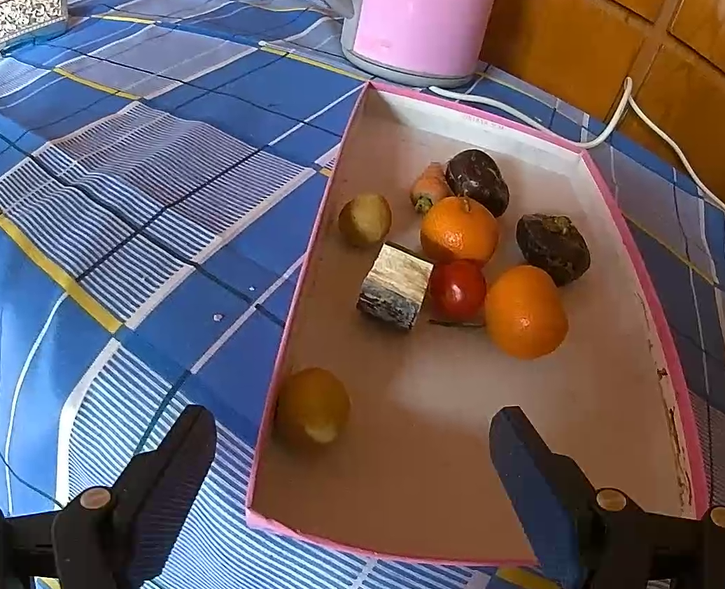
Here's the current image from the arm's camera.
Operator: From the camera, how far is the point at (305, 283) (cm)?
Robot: Looks like 16 cm.
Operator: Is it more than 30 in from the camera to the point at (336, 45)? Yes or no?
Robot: No
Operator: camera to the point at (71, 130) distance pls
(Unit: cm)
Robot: I'd say 24 cm.
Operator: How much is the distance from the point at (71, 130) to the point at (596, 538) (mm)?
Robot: I get 355 mm.
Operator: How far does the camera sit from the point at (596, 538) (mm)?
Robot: I'd estimate 63 mm.
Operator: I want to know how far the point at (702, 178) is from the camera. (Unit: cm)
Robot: About 42 cm.
